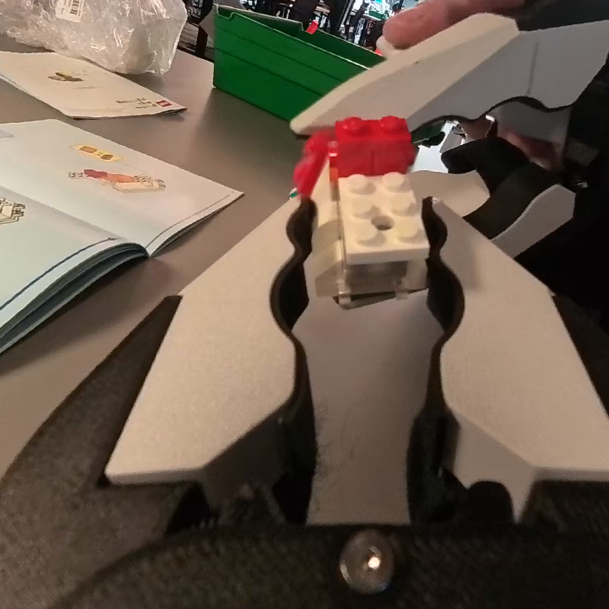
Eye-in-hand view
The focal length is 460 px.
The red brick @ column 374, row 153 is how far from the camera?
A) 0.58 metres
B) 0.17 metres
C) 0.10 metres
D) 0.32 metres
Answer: C
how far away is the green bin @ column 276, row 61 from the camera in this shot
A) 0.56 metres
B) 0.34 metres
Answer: A
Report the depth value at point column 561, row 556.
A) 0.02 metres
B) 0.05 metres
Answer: B
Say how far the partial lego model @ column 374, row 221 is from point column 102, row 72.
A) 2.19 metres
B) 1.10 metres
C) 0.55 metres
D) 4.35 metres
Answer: C
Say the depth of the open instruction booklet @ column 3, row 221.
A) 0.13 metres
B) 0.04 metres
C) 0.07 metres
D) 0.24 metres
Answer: D
